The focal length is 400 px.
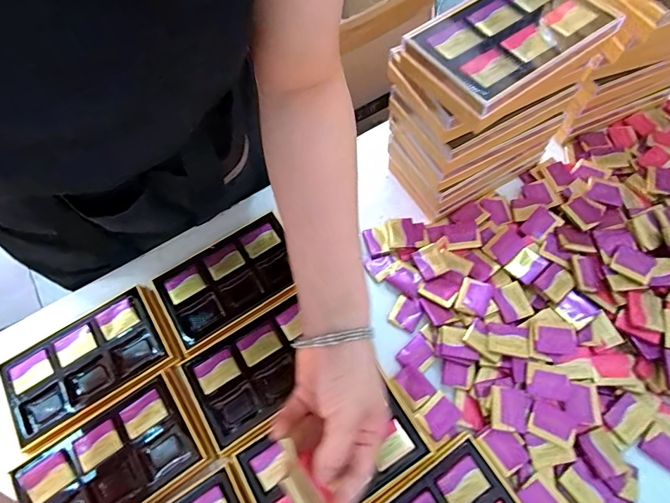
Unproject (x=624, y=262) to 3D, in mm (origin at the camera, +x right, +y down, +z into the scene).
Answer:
(316, 12, 438)

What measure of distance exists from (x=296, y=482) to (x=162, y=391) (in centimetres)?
20.9

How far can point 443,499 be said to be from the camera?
358 millimetres

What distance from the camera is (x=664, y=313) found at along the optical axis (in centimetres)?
41.6

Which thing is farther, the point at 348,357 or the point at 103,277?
the point at 103,277

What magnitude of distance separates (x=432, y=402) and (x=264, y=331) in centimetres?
19.0

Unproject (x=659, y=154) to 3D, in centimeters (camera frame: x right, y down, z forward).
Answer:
(41.8, -12.5, 51.7)

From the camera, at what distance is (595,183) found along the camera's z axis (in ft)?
1.61

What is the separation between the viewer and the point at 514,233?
475mm

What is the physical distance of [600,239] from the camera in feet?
1.49

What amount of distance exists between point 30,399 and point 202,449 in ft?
0.62

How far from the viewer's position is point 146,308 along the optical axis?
445 millimetres

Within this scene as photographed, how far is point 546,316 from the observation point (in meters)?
0.43

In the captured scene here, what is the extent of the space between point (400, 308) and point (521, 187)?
9.13 inches

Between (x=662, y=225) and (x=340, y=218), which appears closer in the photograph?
(x=340, y=218)

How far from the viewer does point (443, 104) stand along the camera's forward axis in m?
0.36

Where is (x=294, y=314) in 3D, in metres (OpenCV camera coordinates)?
(-0.043, 0.068, 0.430)

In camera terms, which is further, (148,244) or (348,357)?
(148,244)

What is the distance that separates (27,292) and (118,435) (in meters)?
1.24

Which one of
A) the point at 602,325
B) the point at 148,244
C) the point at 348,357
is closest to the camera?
the point at 348,357

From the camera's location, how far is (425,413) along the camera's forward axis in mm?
410

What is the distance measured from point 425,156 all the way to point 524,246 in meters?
0.16

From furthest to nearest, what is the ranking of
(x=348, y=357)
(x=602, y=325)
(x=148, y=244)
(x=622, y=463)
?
(x=148, y=244), (x=602, y=325), (x=622, y=463), (x=348, y=357)
